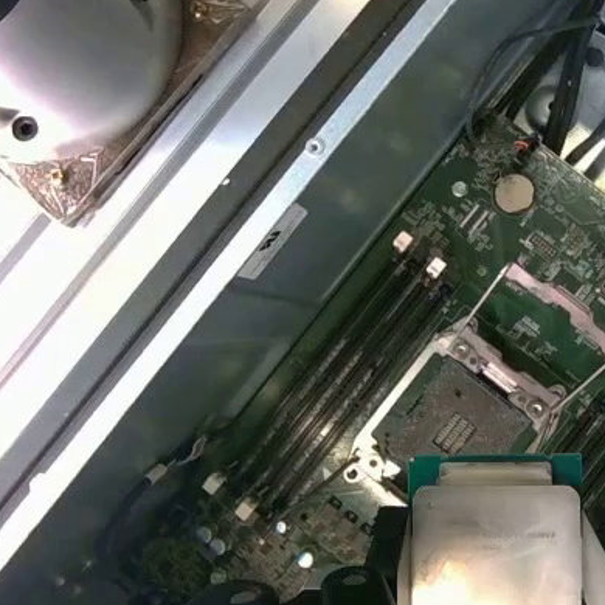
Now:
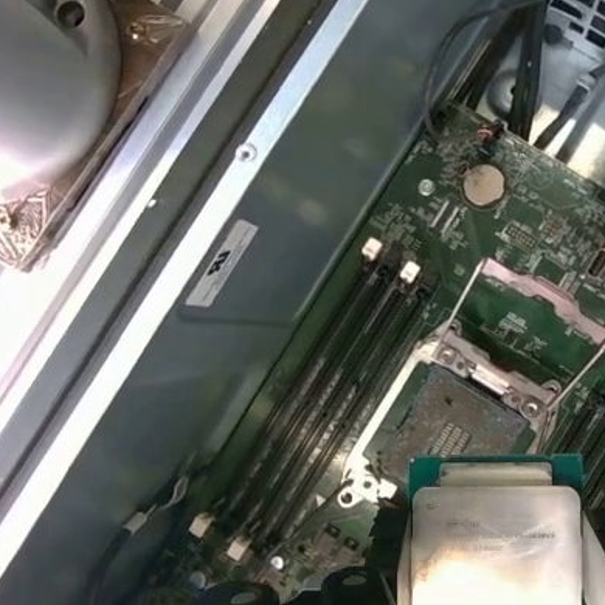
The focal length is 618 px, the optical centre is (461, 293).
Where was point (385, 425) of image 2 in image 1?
[395, 410]
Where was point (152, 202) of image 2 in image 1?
[226, 181]
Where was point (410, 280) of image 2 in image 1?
[435, 275]
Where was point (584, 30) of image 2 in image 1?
out of view
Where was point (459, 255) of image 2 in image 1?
[484, 256]
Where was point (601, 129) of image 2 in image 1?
out of view
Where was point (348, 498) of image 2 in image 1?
[353, 474]
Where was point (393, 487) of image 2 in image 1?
[397, 469]
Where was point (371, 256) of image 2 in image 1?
[401, 249]
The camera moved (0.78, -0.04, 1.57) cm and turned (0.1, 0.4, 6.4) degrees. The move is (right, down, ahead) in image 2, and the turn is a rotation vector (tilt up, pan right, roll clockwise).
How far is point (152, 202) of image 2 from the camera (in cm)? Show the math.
Match in image 1: (226, 181)
Lens distortion: small
Without the rotation = (226, 181) rotated by (-0.1, -0.4, -6.4) degrees = (210, 209)
Parallax in x = 210 - 152 = 58 px
Pixels from centre = 210 - 461 = -251 px
Depth = (focal length * move right - pixels from centre * move ahead) / parallax = (618 * 0.78 - (-251) * 1.57) / 58 = (482.04 - (-394.07)) / 58 = 876.11 / 58 = 15.1 cm
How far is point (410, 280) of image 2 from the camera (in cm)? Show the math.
Match in image 1: (435, 275)
Lens distortion: small
Without the rotation = (435, 275) rotated by (-0.1, -0.4, -6.4) degrees = (429, 279)
Parallax in x = 429 - 410 = 19 px
Pixels from centre = 429 - 461 = -32 px
Depth = (focal length * move right - pixels from centre * move ahead) / parallax = (618 * 0.78 - (-32) * 1.57) / 19 = (482.04 - (-50.24)) / 19 = 532.28 / 19 = 28.0 cm
